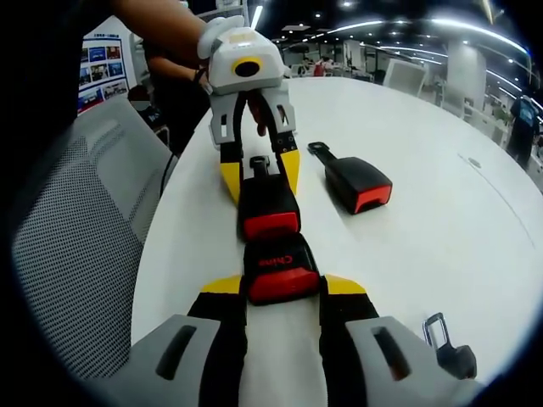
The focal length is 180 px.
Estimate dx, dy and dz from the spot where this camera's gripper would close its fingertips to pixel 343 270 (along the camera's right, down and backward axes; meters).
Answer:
(0.049, -0.004, -0.005)

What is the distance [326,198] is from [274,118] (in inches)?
4.15

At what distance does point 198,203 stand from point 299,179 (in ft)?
0.44

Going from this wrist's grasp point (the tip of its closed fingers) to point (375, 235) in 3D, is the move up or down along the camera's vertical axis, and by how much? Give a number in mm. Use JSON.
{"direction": "up", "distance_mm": 28}

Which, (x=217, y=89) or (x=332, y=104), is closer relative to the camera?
(x=217, y=89)

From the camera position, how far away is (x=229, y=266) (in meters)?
0.15

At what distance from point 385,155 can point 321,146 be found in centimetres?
11.0

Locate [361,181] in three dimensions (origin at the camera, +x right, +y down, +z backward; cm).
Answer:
(8.4, -1.9, -16.5)

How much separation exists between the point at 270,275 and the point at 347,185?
11.3cm

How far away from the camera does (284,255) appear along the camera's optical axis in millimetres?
120

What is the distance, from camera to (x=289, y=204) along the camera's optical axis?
0.15 m

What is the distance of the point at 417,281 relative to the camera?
0.347ft

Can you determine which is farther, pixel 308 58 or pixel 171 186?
pixel 308 58

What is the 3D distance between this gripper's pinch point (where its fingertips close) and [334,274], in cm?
4.2

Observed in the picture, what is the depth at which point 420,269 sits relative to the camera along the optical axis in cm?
11.3

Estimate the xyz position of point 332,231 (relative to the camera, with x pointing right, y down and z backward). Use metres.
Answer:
(0.051, 0.030, -0.161)

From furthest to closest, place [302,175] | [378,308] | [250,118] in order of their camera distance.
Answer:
[250,118], [302,175], [378,308]

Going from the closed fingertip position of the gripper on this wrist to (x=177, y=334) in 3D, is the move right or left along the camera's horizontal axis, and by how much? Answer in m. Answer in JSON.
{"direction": "left", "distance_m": 0.044}

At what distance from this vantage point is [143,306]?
11.3 cm

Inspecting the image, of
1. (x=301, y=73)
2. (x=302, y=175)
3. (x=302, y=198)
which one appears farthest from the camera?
(x=301, y=73)

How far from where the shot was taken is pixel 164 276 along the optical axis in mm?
139

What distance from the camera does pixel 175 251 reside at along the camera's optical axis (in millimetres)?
162

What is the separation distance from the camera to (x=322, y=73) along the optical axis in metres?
3.40

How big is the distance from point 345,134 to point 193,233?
308 millimetres

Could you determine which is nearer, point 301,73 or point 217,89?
point 217,89

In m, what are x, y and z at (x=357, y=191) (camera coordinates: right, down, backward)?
(0.074, -0.008, -0.156)

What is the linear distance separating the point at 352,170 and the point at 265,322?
168mm
